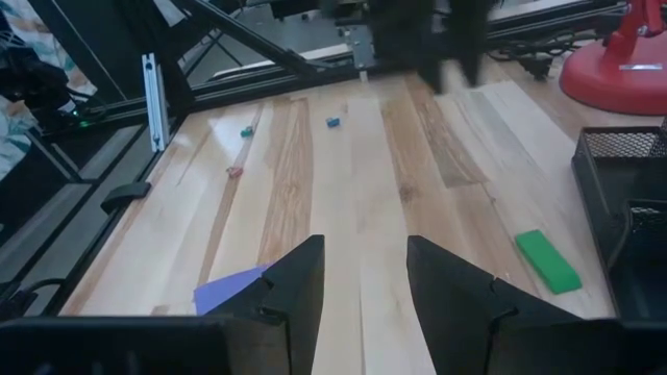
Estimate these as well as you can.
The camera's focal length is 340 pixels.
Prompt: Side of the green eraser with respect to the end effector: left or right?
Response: right

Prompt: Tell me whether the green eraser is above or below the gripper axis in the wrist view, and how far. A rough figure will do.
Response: down 3 inches

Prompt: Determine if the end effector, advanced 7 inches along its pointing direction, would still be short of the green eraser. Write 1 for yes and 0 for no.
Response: 0

